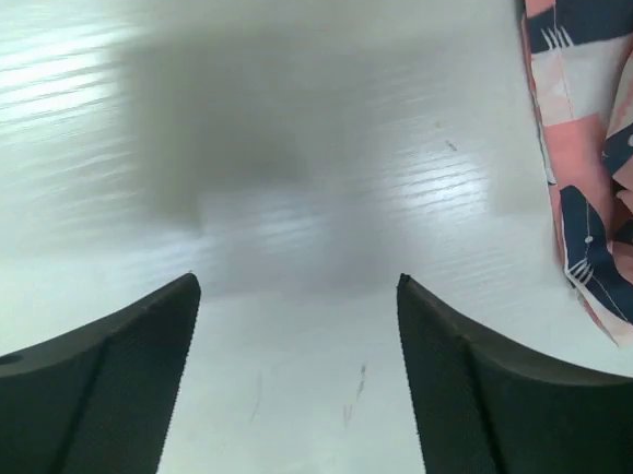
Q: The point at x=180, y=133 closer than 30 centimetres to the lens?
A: yep
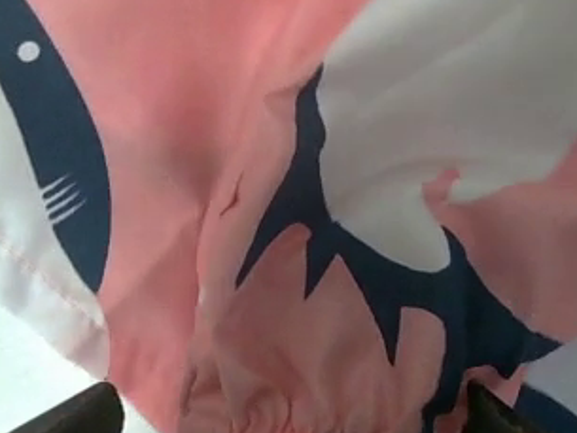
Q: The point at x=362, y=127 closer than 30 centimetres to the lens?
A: yep
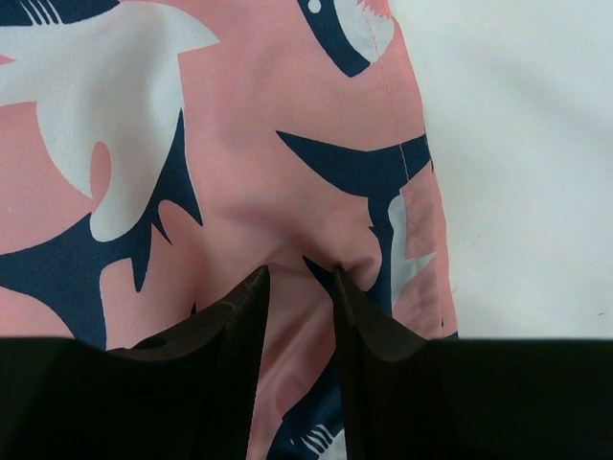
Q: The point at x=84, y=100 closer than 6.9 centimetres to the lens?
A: nope
